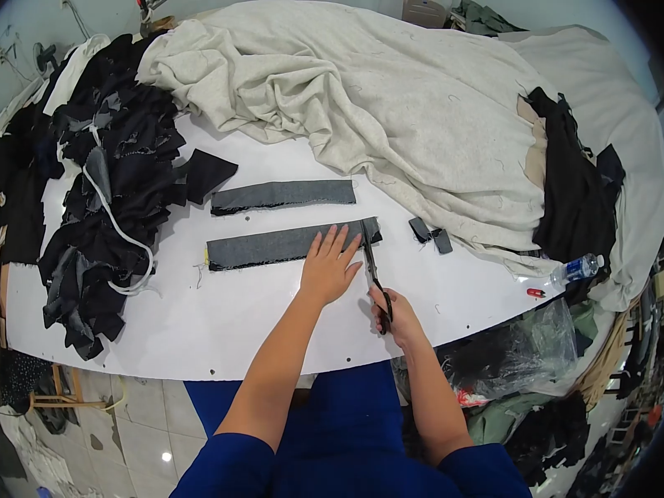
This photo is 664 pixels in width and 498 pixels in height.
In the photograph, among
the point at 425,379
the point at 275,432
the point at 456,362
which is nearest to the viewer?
the point at 275,432

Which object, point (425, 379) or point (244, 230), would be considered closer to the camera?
point (425, 379)

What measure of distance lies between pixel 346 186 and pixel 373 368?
420 mm

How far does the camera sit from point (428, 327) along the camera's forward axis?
506mm

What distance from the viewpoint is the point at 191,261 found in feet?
1.534

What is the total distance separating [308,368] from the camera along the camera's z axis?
442 millimetres

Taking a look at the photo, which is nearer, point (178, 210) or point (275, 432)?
point (275, 432)

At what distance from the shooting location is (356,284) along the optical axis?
51.0 cm

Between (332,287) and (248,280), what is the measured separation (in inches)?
6.52

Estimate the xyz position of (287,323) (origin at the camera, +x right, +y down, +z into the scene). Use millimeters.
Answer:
(-68, 115, 378)

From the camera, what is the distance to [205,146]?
558mm

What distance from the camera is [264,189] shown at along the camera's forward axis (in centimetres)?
52.2

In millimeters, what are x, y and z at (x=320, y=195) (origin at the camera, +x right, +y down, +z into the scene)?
(-23, -115, 542)

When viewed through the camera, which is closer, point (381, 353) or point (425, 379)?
point (425, 379)

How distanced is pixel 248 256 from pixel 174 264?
0.168 m

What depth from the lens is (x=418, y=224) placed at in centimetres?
56.7

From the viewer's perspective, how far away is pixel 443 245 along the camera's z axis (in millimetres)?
557

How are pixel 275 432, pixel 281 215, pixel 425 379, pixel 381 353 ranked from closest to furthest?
pixel 275 432
pixel 425 379
pixel 381 353
pixel 281 215

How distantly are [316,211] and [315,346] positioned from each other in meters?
0.272

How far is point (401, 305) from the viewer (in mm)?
436

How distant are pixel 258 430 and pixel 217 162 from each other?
0.559m

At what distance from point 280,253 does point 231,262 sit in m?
0.098

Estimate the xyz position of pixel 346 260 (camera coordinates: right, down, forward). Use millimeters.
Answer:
(28, 22, 503)
